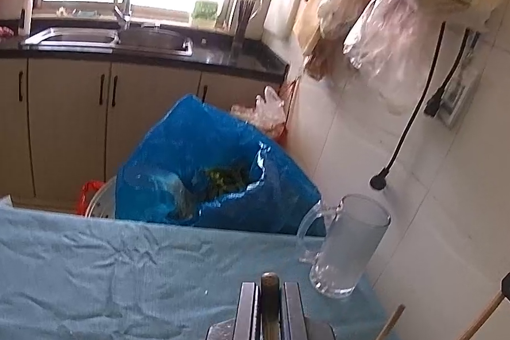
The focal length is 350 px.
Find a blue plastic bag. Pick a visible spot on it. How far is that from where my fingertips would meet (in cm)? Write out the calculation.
Where the fingertips would meet: at (269, 293), depth ~ 13.1 cm
Blue plastic bag: at (163, 184), depth ~ 76.9 cm
Ahead = object depth - fingertip depth = 76.9 - 13.1 = 63.8 cm
Right of the fingertips ~ -24.0 cm
Down from the fingertips ~ -7.5 cm
Total distance = sqrt(ahead**2 + right**2 + down**2) = sqrt(63.8**2 + (-24.0)**2 + (-7.5)**2) = 68.6 cm
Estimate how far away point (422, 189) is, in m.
0.645
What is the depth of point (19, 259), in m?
0.418
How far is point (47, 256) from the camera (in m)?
0.444
